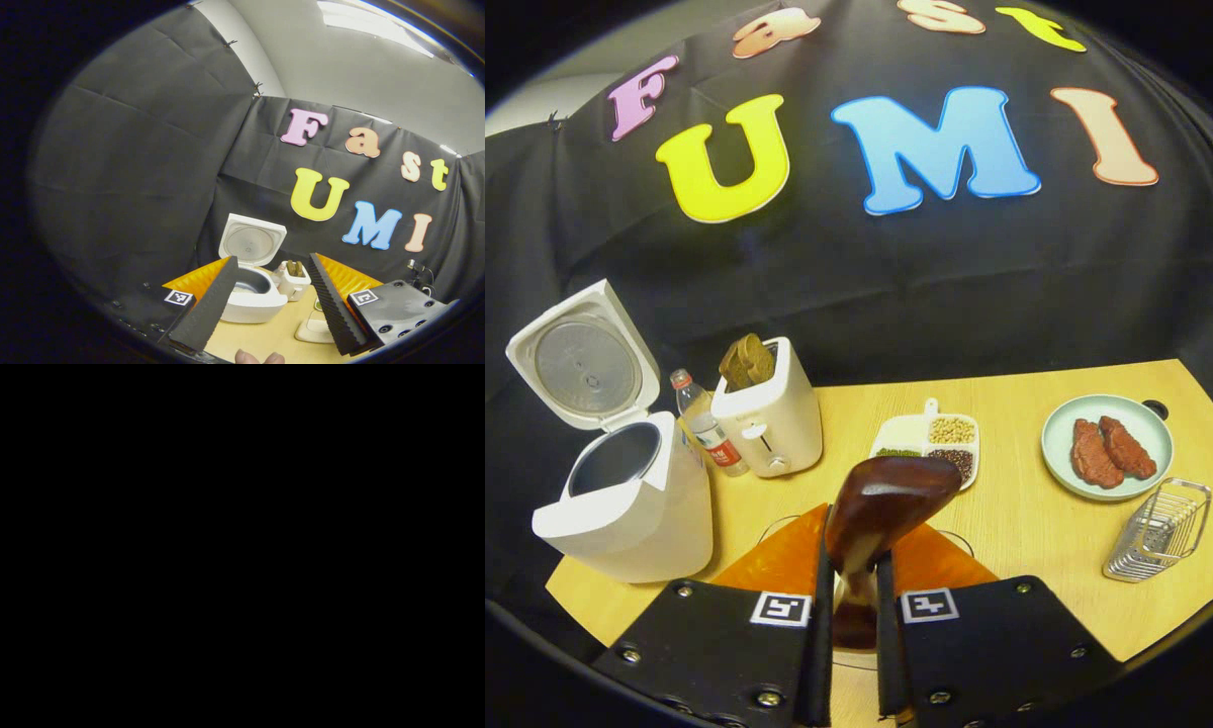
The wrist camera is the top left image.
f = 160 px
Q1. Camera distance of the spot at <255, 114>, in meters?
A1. 1.319 m

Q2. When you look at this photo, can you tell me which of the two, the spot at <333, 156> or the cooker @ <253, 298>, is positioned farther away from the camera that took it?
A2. the spot at <333, 156>

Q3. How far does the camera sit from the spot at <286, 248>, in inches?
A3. 38.5 in

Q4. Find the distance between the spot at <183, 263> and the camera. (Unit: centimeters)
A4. 105.8 cm

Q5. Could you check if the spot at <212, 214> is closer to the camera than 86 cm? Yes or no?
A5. no

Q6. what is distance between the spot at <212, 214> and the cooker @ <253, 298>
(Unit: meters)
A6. 0.880 m

